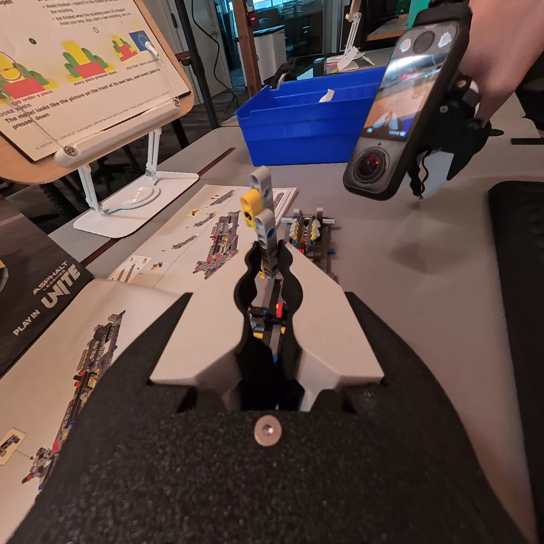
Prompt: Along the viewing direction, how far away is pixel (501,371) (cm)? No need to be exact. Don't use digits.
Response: Seventeen centimetres.

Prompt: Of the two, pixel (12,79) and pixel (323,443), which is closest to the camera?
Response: Pixel (323,443).

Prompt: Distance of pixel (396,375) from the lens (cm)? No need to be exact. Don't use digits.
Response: Seven centimetres.

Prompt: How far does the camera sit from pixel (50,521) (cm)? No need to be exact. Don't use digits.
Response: Four centimetres.

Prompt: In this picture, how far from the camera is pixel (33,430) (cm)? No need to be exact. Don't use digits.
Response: Nineteen centimetres.

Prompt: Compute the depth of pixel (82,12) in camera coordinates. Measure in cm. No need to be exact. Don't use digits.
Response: Thirty-one centimetres.

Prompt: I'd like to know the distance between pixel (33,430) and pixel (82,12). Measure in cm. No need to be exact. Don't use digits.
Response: Fifty centimetres.

